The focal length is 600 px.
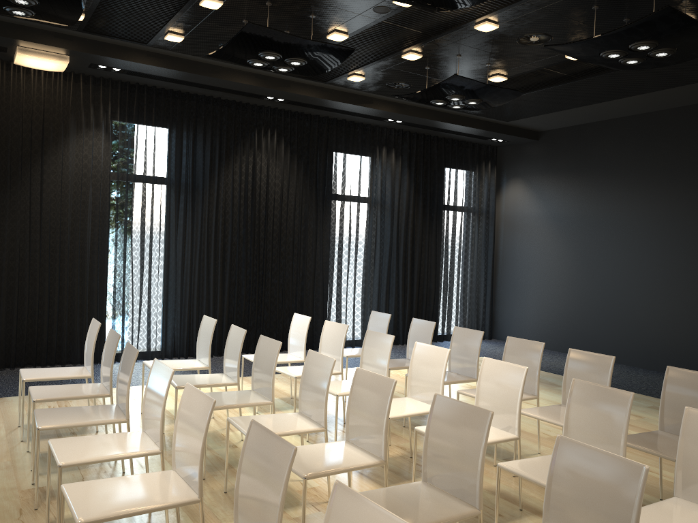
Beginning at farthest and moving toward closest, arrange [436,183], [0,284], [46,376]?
[436,183]
[0,284]
[46,376]

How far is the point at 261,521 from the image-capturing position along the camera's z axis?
2.10 m

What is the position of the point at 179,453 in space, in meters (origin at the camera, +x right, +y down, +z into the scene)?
(-0.78, 0.89, 2.78)

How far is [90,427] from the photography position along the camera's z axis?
4925 millimetres

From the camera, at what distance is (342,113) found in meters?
8.83

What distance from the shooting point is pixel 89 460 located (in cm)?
292

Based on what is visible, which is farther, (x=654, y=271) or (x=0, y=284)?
(x=654, y=271)

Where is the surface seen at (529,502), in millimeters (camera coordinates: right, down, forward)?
(1124, 1506, 3768)

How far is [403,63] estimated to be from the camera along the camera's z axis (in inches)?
271

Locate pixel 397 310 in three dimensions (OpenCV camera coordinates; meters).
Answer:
(0.78, 0.79, 9.66)

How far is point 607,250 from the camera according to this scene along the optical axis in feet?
30.1

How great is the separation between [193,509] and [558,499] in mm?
2166

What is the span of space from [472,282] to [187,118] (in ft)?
18.1

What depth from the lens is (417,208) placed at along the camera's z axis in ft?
32.6

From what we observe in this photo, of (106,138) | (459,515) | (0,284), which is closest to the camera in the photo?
(459,515)

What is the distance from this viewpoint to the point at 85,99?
7206 mm

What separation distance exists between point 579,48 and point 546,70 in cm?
199

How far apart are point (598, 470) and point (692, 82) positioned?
662 cm

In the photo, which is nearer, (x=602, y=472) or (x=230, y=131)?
(x=602, y=472)

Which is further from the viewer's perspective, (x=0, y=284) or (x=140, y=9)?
(x=0, y=284)

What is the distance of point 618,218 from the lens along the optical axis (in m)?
9.01

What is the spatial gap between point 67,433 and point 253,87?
464 cm

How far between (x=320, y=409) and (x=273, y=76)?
5.15 m
